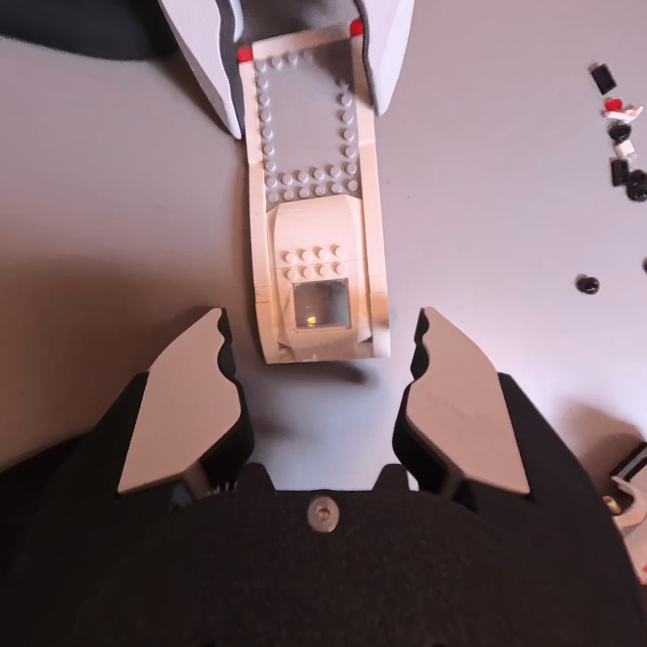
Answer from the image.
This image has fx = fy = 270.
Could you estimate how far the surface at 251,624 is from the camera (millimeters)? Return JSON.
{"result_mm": 38}
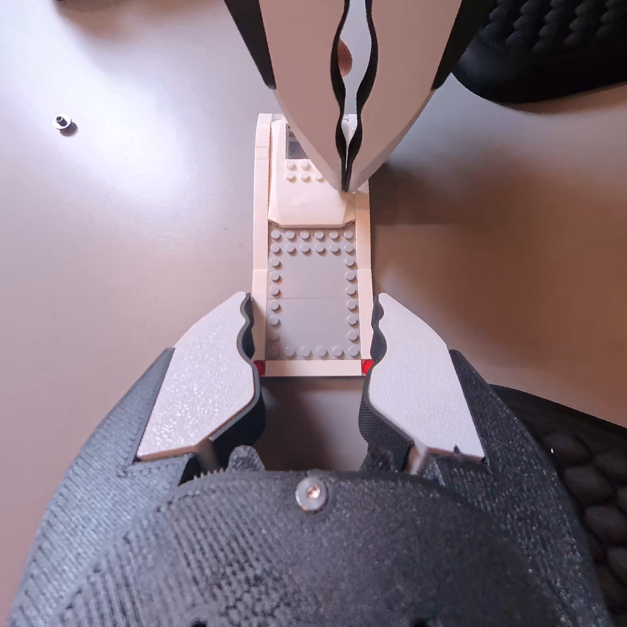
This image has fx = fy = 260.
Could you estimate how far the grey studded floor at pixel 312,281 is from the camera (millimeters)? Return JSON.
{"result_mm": 141}
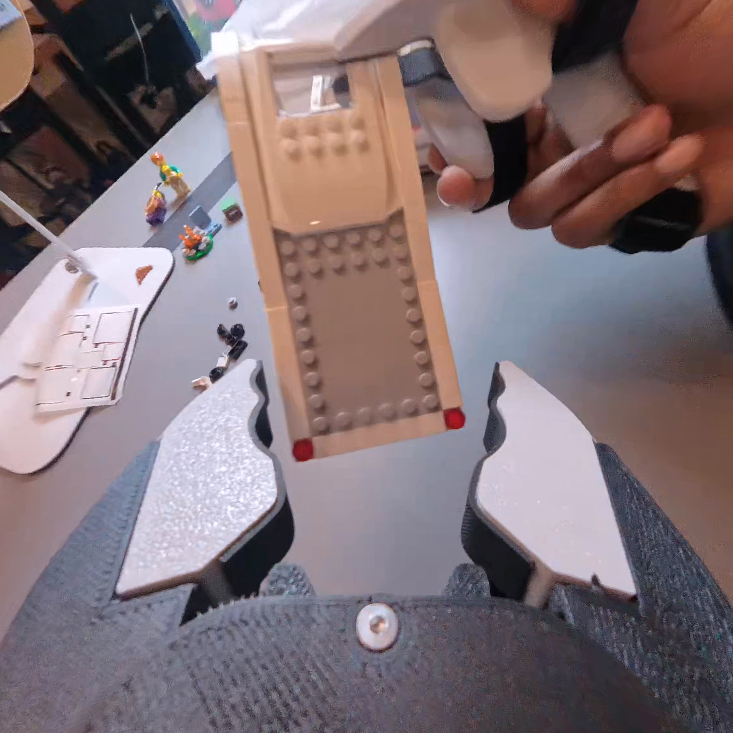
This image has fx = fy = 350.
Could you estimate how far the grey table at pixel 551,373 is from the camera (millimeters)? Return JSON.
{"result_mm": 199}
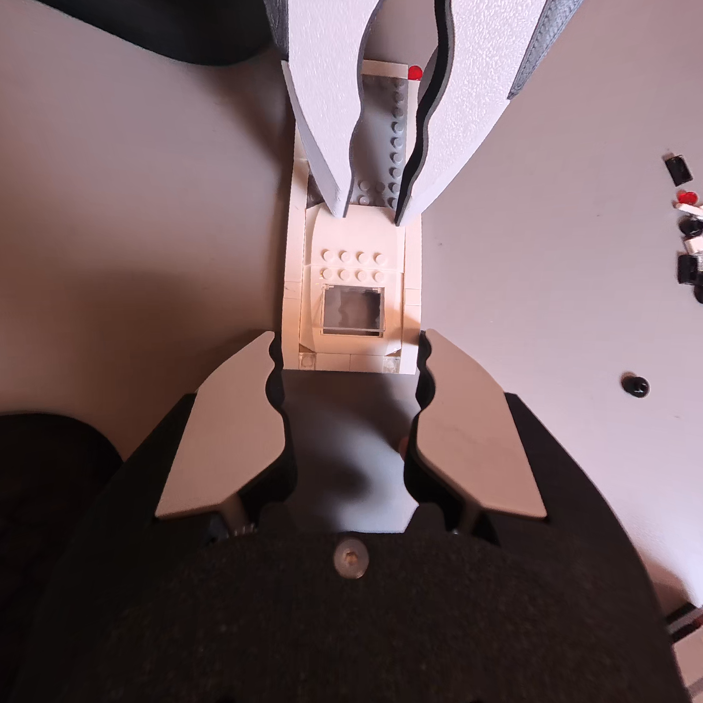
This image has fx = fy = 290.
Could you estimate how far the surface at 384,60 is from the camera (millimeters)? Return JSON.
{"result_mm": 161}
